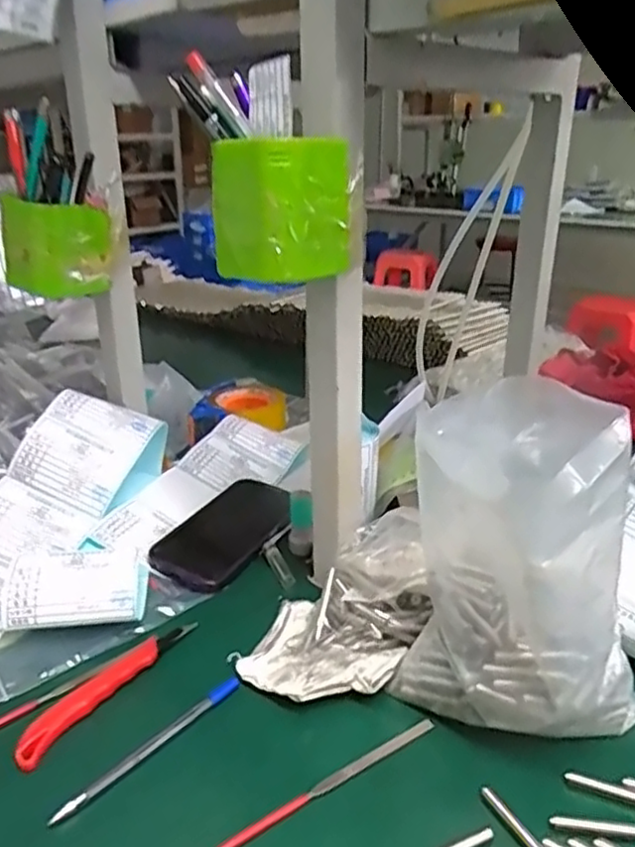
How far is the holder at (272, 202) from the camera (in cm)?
42.4
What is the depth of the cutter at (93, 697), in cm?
47.9
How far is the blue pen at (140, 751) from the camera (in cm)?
43.4
